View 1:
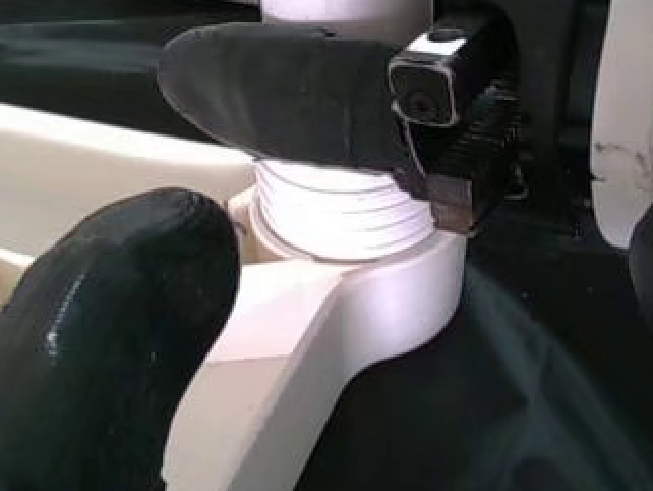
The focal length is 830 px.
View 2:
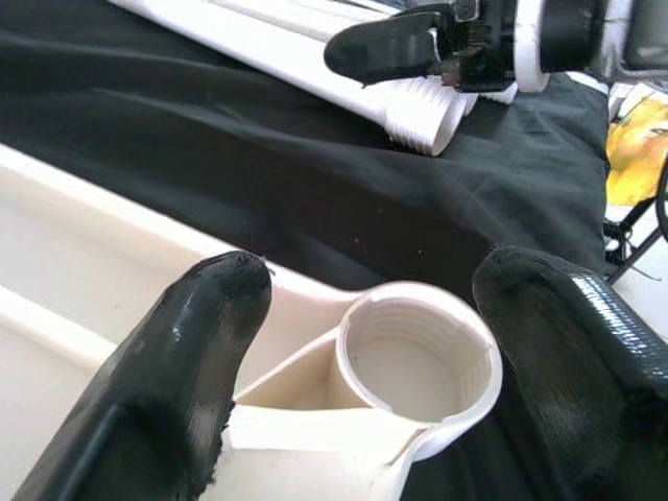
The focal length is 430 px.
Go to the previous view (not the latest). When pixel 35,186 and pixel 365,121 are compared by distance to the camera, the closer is pixel 365,121.
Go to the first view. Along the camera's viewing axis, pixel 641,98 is 11.5 centimeters out.
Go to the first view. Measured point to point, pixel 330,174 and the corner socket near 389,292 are 3.6 centimeters apart.
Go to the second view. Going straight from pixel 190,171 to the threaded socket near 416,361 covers 15.3 centimeters.
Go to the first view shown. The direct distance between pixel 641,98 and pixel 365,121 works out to 4.5 centimeters.
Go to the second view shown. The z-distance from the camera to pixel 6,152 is 19.1 centimeters.
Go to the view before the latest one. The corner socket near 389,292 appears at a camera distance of 18.5 centimeters.
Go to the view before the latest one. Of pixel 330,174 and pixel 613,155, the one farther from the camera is pixel 330,174.
